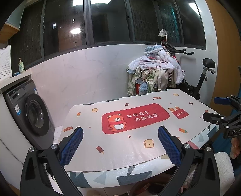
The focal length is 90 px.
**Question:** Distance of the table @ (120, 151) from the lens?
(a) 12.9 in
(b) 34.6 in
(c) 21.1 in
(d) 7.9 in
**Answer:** a

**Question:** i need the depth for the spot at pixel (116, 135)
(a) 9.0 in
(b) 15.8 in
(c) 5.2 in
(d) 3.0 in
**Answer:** b

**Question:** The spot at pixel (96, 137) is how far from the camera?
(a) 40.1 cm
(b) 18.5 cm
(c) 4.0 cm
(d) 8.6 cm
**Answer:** a

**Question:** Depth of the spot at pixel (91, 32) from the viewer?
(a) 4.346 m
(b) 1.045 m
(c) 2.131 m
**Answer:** b

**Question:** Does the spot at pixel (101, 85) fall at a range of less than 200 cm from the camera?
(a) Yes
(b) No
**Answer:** a

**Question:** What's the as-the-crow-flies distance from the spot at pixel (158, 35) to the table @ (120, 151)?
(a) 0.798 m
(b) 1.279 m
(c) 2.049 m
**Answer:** c

